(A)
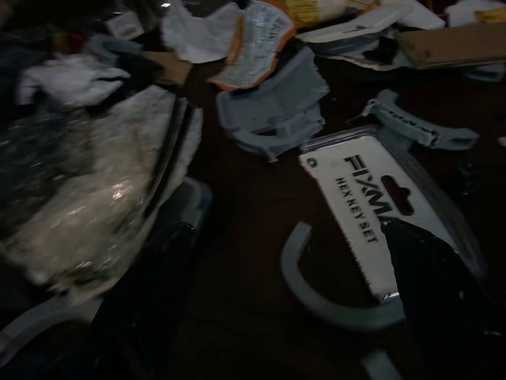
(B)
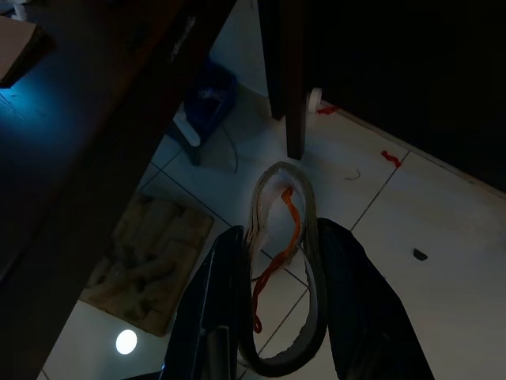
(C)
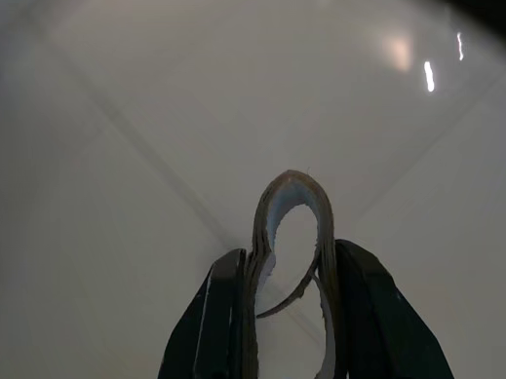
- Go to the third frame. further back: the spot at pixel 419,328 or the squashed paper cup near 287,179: the squashed paper cup near 287,179
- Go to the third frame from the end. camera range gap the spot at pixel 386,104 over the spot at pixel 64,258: 7.2 centimeters
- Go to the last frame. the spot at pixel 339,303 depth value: 9.2 centimeters
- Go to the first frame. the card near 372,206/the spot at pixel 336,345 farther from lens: the card near 372,206
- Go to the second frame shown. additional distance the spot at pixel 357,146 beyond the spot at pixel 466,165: 17.2 centimeters
